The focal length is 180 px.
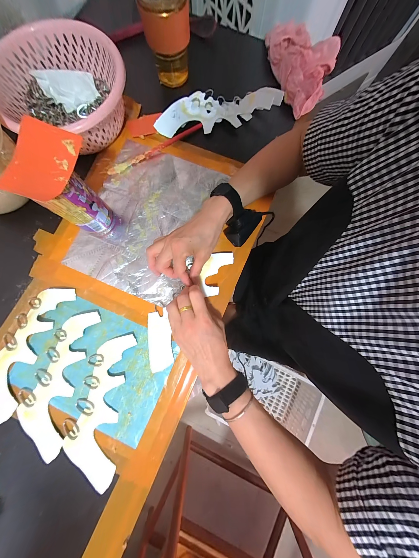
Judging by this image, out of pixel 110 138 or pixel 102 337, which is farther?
pixel 110 138

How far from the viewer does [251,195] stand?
30.4cm

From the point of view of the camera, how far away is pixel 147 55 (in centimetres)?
41.1

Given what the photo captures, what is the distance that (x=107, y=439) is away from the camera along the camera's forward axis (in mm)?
277

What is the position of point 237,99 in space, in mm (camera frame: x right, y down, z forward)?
(60, -381, 377)

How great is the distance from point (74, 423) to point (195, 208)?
414mm

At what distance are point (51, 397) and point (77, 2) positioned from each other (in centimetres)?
82.5

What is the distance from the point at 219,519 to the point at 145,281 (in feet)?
4.633

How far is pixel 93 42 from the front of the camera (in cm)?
31.9

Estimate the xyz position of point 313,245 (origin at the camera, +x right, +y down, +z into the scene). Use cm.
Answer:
(14.2, -4.6, 24.4)

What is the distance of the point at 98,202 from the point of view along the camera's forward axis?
0.972 ft

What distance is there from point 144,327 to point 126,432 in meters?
0.161

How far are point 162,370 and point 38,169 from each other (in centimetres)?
33.1

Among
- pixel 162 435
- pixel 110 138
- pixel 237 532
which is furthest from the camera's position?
pixel 237 532

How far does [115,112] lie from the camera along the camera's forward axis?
32.7 cm

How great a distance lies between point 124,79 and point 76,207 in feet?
0.809

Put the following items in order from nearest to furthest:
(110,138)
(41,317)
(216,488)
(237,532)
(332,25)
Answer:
(41,317)
(110,138)
(332,25)
(237,532)
(216,488)

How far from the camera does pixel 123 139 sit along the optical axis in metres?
0.370

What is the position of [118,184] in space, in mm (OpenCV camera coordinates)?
(-182, -190, 358)

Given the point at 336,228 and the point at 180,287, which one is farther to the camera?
the point at 180,287

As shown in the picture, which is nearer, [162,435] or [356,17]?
[162,435]

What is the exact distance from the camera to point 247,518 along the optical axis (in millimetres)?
943

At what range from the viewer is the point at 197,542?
500 mm
